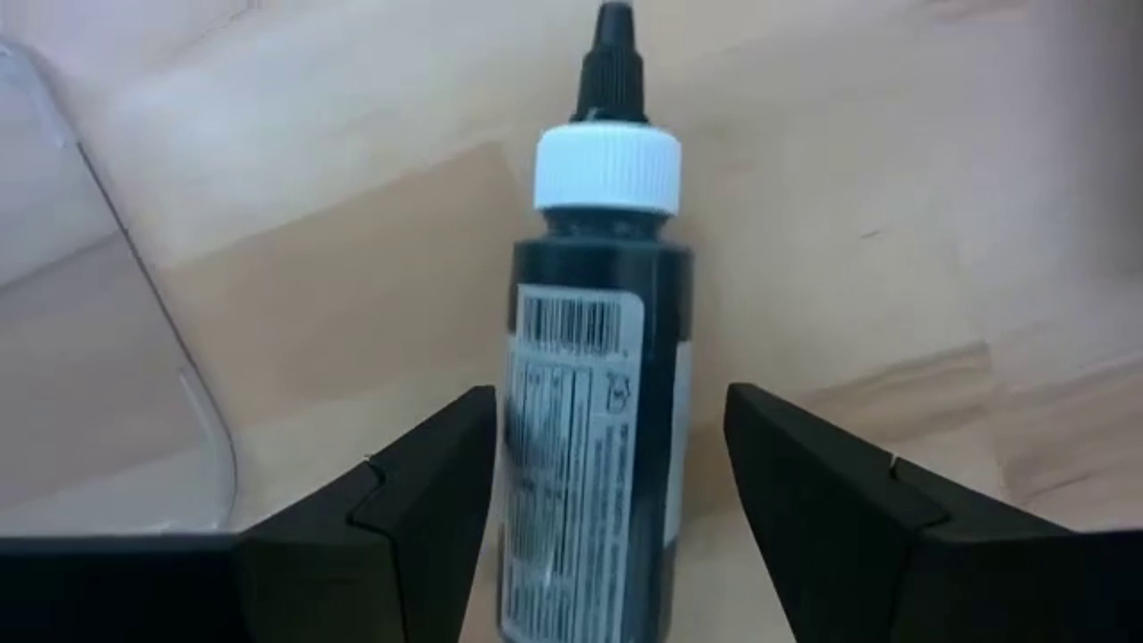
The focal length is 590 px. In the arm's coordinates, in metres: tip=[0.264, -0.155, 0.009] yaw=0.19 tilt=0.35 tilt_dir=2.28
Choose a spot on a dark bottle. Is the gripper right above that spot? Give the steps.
Dark bottle: pixel (599, 429)
Going straight down, the gripper lands at: (624, 420)
Gap right in the picture ≈ -0.003 m
Gap up in the picture ≈ 0.002 m
Picture right, in the arm's axes = (cos(yaw), sin(yaw)) = (cos(0.19), sin(0.19)) = (0.982, 0.189)
Picture up, in the arm's axes = (-sin(yaw), cos(yaw)) = (-0.189, 0.982)
Move = gap right * picture right + gap up * picture up = -0.003 * (0.982, 0.189) + 0.002 * (-0.189, 0.982) = (-0.003, 0.001) m
Target = tip + move = (0.264, -0.155) + (-0.003, 0.001) = (0.261, -0.154) m
Length of the move = sqrt((-0.003)^2 + 0.001^2) = 0.003 m
Lined up (within 0.02 m)? 0.003 < 0.02, so yes
